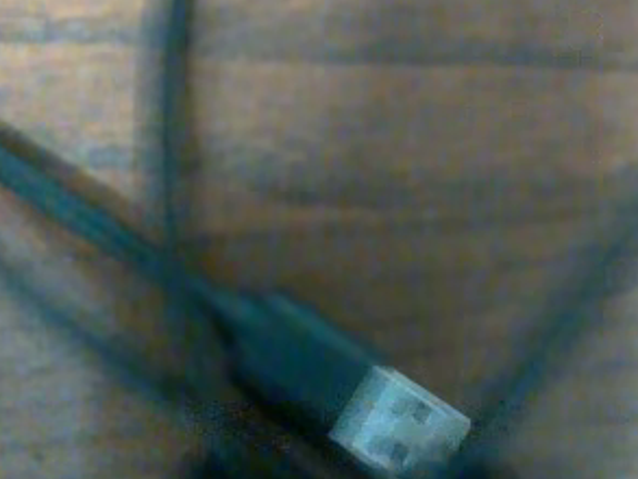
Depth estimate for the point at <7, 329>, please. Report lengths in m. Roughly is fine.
roughly 0.10 m
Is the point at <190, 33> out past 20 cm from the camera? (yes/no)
no
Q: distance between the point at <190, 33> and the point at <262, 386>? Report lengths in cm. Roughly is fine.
roughly 5 cm
